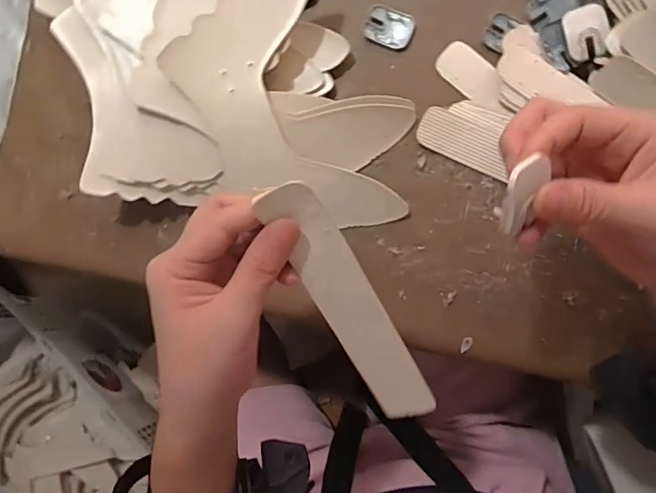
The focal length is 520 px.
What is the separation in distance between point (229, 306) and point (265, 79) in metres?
0.214

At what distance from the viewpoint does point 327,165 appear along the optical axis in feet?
1.368

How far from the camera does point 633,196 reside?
9.41 inches

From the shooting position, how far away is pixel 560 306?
402 millimetres

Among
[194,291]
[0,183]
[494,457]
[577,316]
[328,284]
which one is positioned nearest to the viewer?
[194,291]

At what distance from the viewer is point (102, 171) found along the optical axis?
0.412 meters

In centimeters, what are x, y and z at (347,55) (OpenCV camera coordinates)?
(1.6, -15.9, 42.8)

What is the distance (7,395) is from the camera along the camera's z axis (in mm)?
939

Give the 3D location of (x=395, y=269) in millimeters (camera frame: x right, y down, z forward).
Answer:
(54, 19, 417)

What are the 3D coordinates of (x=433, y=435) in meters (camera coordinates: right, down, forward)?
(0.115, 0.207, 0.562)

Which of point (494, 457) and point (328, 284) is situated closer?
point (328, 284)

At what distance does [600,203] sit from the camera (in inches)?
9.61

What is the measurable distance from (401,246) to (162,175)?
0.664 feet

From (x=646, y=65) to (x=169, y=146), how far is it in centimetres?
36.2

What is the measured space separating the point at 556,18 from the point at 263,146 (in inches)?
9.87

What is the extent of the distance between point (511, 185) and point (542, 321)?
208mm

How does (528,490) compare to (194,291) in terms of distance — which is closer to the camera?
(194,291)

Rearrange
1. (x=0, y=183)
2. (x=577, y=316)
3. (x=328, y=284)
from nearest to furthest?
(x=328, y=284) → (x=577, y=316) → (x=0, y=183)

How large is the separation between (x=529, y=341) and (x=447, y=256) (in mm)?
91

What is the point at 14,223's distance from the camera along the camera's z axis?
18.23 inches

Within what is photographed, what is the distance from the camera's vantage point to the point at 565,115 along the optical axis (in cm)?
24.8

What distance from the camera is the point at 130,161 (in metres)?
0.412

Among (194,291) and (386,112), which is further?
(386,112)
